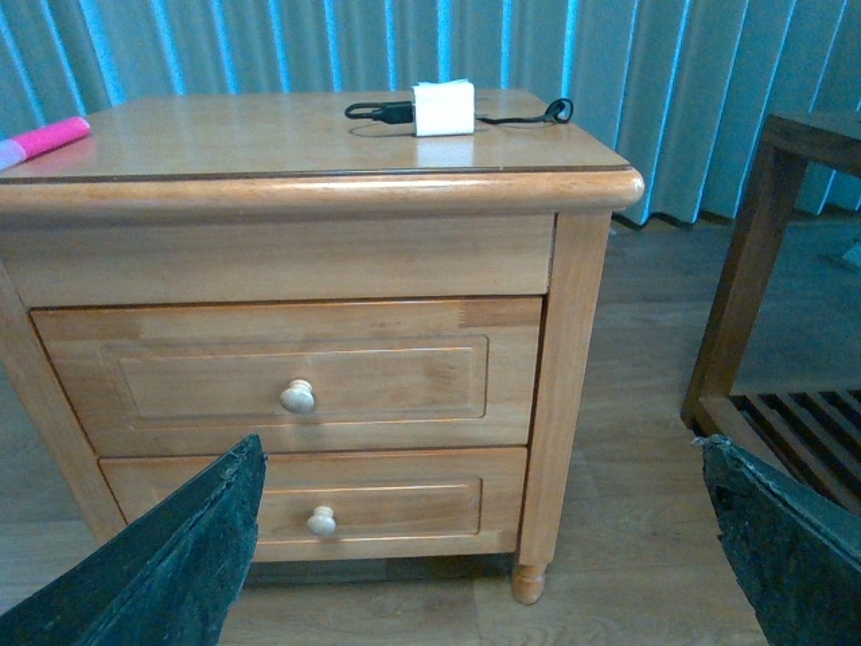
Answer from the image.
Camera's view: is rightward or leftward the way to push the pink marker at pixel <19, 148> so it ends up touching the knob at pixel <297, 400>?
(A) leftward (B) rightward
B
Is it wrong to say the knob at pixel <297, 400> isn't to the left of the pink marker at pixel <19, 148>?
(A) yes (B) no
B
